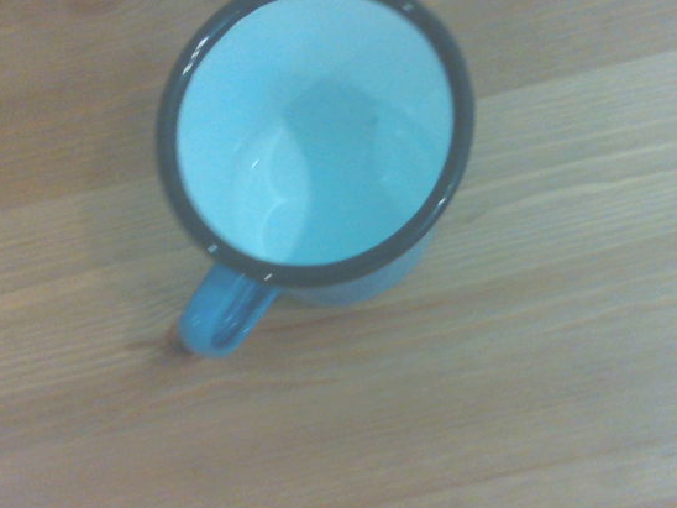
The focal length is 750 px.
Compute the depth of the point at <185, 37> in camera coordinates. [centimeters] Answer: Around 31.2 cm.
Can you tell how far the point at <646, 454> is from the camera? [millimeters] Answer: Somewhere near 268 mm.
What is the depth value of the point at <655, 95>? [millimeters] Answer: The point at <655, 95> sits about 290 mm away.
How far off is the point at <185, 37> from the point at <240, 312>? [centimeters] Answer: ~12.4 cm
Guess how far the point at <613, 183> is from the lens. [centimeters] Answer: Depth: 28.6 cm.
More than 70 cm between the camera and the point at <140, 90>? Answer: No.
